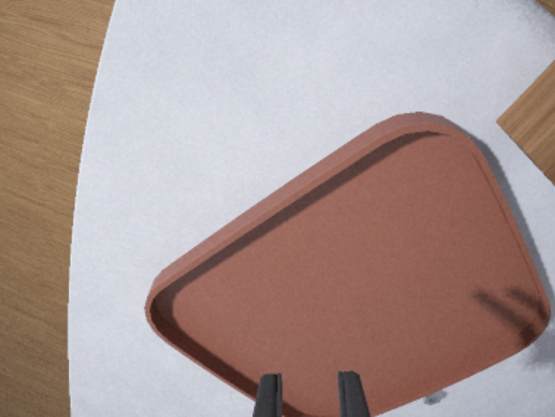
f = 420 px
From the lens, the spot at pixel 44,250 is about 138 cm away.
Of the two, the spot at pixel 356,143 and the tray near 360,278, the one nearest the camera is the spot at pixel 356,143.
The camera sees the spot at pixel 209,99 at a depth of 20 cm.
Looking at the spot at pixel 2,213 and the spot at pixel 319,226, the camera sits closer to the spot at pixel 319,226.
